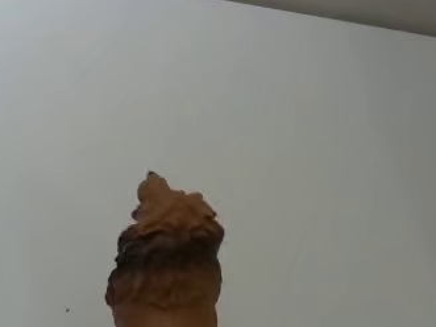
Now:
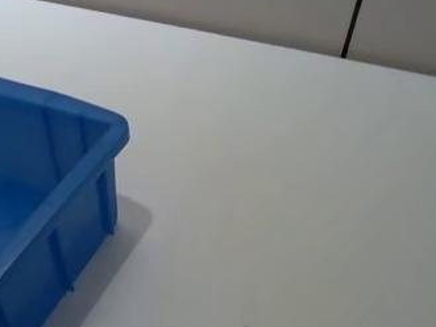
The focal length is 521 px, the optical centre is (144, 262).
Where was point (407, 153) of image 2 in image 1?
[223, 80]
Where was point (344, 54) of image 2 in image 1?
out of view
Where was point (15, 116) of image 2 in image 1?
out of view
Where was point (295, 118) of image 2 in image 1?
[93, 49]
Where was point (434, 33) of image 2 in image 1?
out of view
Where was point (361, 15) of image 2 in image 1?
out of view
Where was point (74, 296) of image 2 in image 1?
out of view
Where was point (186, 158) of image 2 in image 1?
out of view
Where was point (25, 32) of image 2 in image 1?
out of view
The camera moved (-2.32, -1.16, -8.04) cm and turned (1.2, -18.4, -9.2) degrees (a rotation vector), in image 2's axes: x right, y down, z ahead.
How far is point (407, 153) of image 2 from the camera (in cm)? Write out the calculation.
In image 1: (223, 80)
Lens distortion: small
With the camera's turn undone = (223, 80) rotated by (-1.2, 18.4, 9.2) degrees = (440, 102)
Disparity in y = 102 - 153 = -51 px
Pixels from centre = 102 - 262 = -160 px
Depth = (focal length * move down - pixels from centre * move ahead) / disparity = (521 * (-1.16) - (-160) * (-8.04)) / (-51) = (-604.36 - 1286.4) / (-51) = -1890.76 / (-51) = 37.1 cm
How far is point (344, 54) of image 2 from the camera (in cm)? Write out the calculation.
In image 1: out of view, so can't triangulate
Depth by eye ≈ 45.6 cm
